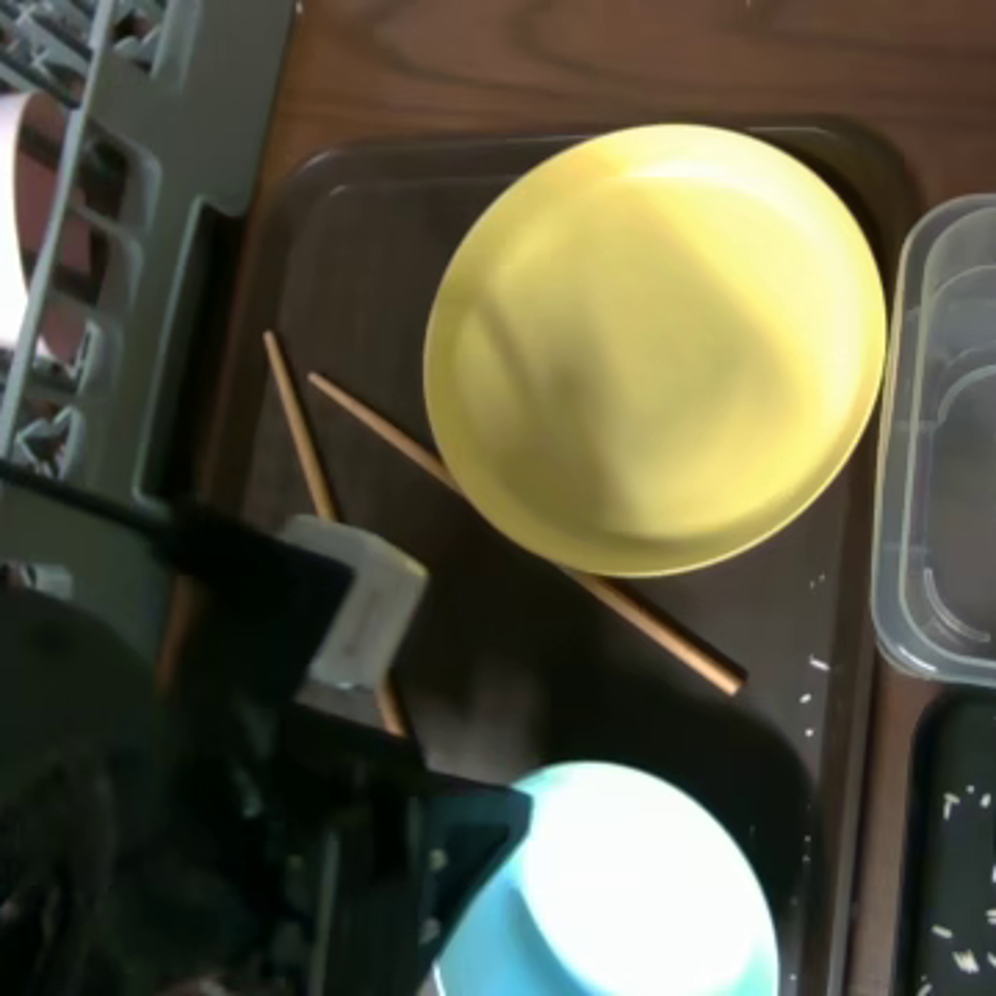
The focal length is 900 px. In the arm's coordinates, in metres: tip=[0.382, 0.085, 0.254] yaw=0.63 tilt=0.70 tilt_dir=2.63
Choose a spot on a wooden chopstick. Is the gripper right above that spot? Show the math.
Wooden chopstick: at (601, 590)
Where the gripper would land: (774, 717)
Offset right in the picture ≈ -0.066 m
Offset up in the picture ≈ 0.048 m
Picture right, in the arm's axes = (cos(yaw), sin(yaw)) = (cos(0.63), sin(0.63)) = (0.808, 0.589)
Picture up, in the arm's axes = (-sin(yaw), cos(yaw)) = (-0.589, 0.808)
Move = offset right * picture right + offset up * picture up = -0.066 * (0.808, 0.589) + 0.048 * (-0.589, 0.808) = (-0.082, 0.000) m
New position = tip + move = (0.382, 0.085) + (-0.082, 0.000) = (0.300, 0.085) m
Length of the move = sqrt((-0.082)^2 + 0.000^2) = 0.082 m
Lined up (within 0.02 m)? 0.082 >= 0.02, so no
